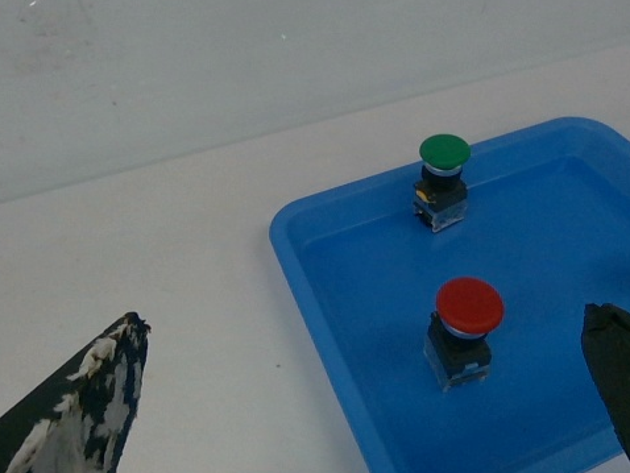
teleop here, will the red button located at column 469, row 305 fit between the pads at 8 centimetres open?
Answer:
yes
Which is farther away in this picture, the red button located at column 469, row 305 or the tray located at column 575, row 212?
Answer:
the tray
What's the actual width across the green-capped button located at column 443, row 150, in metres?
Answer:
0.037 metres
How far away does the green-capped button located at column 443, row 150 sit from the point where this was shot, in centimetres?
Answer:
39.8 centimetres
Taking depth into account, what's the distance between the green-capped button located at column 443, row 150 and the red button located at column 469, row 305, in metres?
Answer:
0.140 metres
